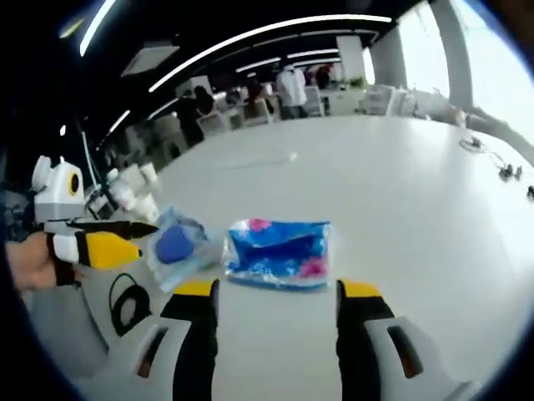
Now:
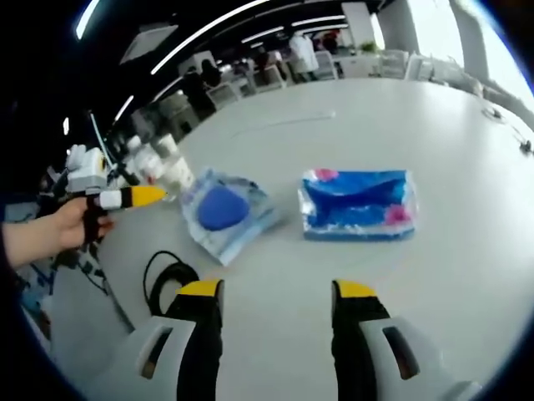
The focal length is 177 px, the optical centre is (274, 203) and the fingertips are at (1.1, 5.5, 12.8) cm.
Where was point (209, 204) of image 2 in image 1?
[165, 239]
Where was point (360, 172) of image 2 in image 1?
[293, 223]
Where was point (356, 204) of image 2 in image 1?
[275, 255]
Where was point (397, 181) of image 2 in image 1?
[314, 236]
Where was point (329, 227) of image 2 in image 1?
[247, 274]
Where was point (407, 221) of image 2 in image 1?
[321, 275]
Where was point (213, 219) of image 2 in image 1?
[165, 253]
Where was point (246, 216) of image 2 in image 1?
[189, 255]
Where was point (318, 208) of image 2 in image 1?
[241, 256]
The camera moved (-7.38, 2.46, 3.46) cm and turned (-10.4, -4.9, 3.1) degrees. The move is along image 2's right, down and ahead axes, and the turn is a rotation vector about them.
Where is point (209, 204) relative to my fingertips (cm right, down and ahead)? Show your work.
Same point in image 1: (165, 239)
Lens distortion: too large to triangulate
Depth by eye ≈ 28.8 cm
Right of the camera ≈ -11.2 cm
Down from the camera ≈ 0.1 cm
From the fingertips = (right, down, depth) − fingertips = (-11.2, 0.1, 28.8) − (1.1, 5.5, 12.8) = (-12.3, -5.4, 16.0) cm
Between the fingers? no
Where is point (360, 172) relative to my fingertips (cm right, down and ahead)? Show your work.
Same point in image 1: (293, 223)
Lens distortion: too large to triangulate
Depth by eye ≈ 23.2 cm
Right of the camera ≈ 12.4 cm
Down from the camera ≈ -4.5 cm
From the fingertips = (right, down, depth) − fingertips = (12.4, -4.5, 23.2) − (1.1, 5.5, 12.8) = (11.3, -10.0, 10.4) cm
Between the fingers? no
